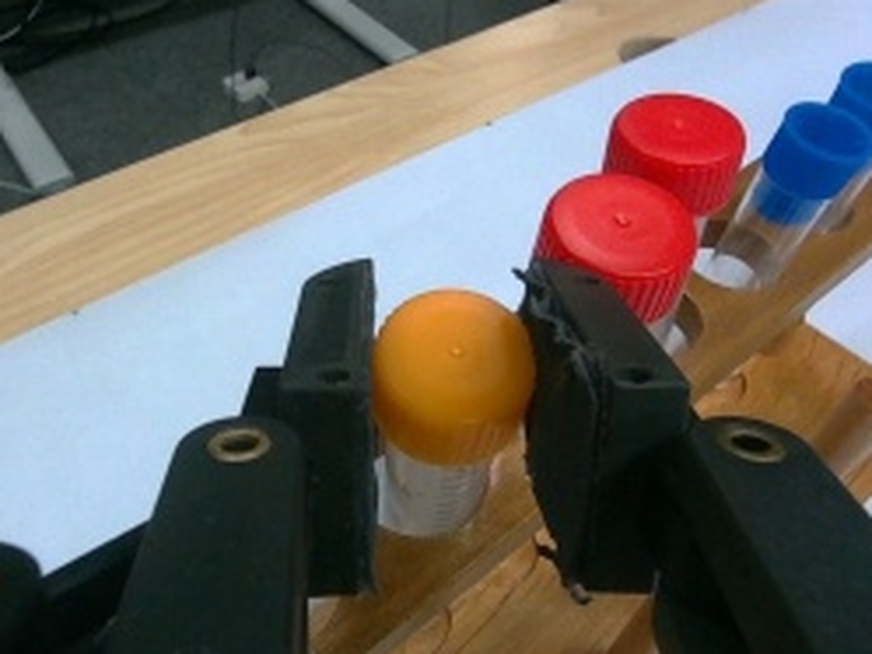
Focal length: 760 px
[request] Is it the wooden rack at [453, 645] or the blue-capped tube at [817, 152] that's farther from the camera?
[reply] The wooden rack
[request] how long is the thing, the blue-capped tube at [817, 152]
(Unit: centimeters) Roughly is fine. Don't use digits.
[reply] Four centimetres
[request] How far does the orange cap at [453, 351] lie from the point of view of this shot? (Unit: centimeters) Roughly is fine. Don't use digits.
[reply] Eight centimetres
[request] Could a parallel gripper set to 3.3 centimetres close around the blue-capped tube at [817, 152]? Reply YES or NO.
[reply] YES
